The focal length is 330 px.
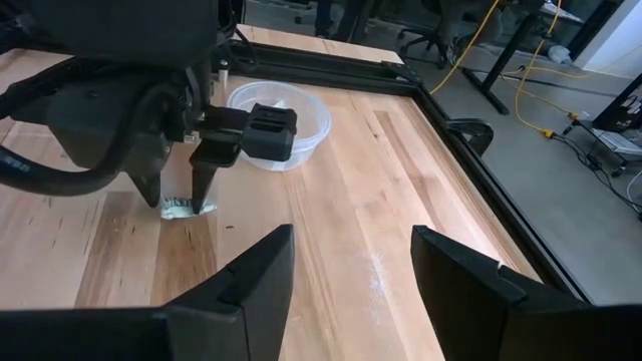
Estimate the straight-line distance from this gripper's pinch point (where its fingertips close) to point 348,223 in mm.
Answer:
209

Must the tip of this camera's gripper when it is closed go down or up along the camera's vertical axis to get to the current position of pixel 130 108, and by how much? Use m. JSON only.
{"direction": "up", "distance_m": 0.054}

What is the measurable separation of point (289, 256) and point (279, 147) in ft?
0.425

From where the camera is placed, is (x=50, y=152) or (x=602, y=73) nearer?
(x=50, y=152)

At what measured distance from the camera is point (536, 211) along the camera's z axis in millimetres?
1876

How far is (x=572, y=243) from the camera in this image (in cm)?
175.9

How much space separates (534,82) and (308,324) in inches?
167.07

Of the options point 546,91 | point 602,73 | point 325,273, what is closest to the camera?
point 325,273

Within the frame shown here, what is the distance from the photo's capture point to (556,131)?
2.772 meters

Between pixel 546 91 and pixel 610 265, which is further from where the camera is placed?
pixel 546 91

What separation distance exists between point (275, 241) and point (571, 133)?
349.3cm

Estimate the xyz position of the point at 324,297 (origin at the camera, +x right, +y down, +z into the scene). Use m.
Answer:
(-0.002, 0.091, 0.255)

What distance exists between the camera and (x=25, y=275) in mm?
210

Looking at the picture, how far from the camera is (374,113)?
0.478m

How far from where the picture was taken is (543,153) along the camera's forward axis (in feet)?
7.927

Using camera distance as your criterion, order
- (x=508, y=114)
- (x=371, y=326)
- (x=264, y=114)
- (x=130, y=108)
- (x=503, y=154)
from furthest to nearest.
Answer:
(x=508, y=114), (x=503, y=154), (x=371, y=326), (x=264, y=114), (x=130, y=108)

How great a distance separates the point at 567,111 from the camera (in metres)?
3.210

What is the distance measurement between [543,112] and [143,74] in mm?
3594

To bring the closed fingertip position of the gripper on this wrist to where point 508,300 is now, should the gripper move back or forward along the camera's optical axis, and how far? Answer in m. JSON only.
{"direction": "back", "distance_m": 0.050}

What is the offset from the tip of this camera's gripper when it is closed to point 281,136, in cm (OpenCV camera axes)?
(-4.0, -4.8, 10.3)

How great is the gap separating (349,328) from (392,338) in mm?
35

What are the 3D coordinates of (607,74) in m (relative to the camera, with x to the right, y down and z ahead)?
(3.902, -1.489, 4.472)

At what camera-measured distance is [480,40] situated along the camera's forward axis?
2620 millimetres

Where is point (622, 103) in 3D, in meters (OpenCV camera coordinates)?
(2.429, -0.640, 2.642)

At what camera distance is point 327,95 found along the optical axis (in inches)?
18.88

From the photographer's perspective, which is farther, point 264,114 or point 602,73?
point 602,73

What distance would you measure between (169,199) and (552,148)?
294.4 cm
